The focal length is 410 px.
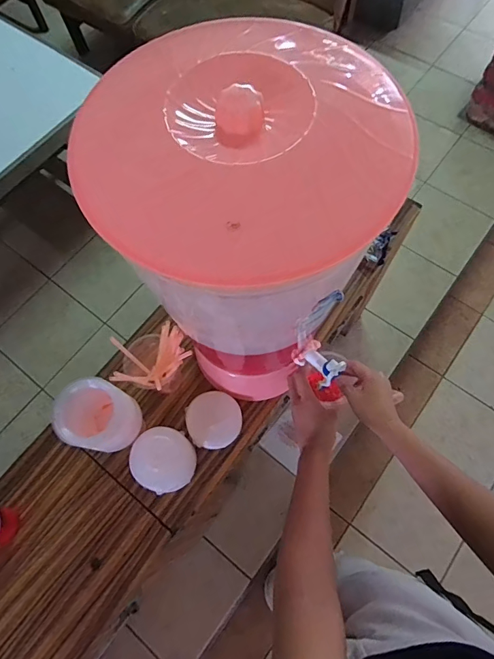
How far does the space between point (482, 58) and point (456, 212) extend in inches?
28.75

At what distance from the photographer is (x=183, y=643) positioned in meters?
1.079

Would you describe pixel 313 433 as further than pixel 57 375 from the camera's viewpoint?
No

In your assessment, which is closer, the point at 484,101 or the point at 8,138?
the point at 8,138

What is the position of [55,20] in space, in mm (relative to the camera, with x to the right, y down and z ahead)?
(-876, -1415, 1874)

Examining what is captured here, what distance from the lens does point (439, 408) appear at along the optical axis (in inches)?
54.62

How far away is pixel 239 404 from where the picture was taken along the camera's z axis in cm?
71.7

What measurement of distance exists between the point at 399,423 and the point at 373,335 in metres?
0.879

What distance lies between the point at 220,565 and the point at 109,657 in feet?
1.181

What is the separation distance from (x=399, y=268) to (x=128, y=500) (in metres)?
1.175

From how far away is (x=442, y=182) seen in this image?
5.050 feet

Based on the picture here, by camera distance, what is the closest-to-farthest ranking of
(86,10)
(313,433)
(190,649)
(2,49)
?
(313,433) < (190,649) < (2,49) < (86,10)

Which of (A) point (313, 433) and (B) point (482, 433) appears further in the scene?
(B) point (482, 433)

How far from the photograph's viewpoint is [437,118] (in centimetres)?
165.5

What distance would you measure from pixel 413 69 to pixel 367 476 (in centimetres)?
165.6

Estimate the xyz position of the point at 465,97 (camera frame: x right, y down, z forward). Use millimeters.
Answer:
(877, -929, 1643)

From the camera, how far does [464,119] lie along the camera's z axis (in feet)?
5.358

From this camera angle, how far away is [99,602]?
645 mm

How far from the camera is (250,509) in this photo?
3.867 ft

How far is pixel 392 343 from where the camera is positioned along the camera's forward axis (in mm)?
1359

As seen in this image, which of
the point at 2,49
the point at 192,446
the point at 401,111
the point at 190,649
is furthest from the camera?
the point at 2,49

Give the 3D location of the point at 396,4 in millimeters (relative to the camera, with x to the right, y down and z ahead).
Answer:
(595, -1294, 1632)

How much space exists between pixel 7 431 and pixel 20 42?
120.4 centimetres
